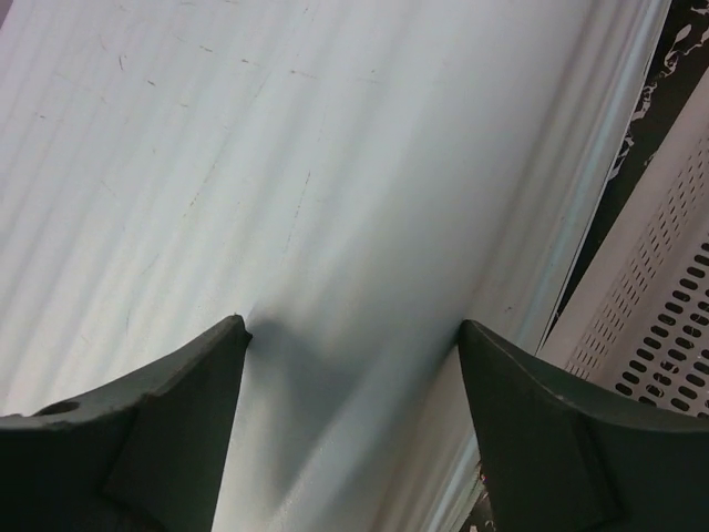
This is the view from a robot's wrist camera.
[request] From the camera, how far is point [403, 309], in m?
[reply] 0.134 m
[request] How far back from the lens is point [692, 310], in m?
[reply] 0.296 m
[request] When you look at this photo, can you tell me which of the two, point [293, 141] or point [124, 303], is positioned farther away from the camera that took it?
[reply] Point [124, 303]
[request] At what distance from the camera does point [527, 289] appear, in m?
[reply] 0.165 m
